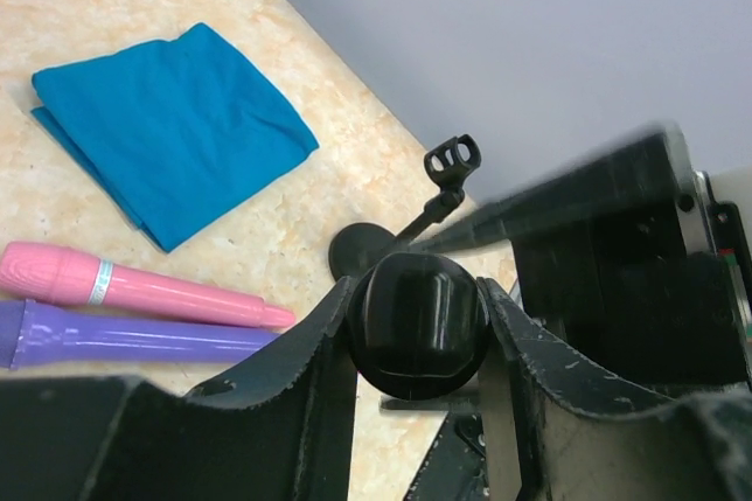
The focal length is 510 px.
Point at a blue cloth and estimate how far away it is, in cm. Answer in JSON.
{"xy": [172, 120], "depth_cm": 52.7}
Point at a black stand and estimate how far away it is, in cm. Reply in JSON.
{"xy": [364, 241], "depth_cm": 61.0}
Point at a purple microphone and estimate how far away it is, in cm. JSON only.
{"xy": [20, 332], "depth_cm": 33.6}
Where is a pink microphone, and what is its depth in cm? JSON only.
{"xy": [51, 273], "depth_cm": 37.0}
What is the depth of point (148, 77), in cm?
53.3
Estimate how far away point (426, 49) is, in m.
0.795
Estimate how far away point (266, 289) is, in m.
0.519
